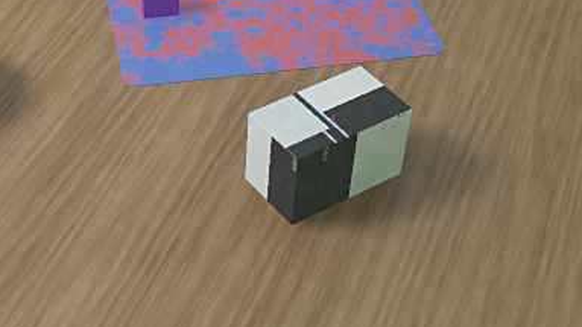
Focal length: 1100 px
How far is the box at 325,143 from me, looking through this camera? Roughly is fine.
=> 88 cm
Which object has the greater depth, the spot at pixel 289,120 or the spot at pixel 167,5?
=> the spot at pixel 167,5
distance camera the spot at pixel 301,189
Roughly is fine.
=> 89 cm
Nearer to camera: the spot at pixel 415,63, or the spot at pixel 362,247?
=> the spot at pixel 362,247
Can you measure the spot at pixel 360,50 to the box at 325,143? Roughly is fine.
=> 24 cm
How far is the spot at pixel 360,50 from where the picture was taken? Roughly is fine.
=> 109 cm
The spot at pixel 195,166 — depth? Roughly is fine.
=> 96 cm
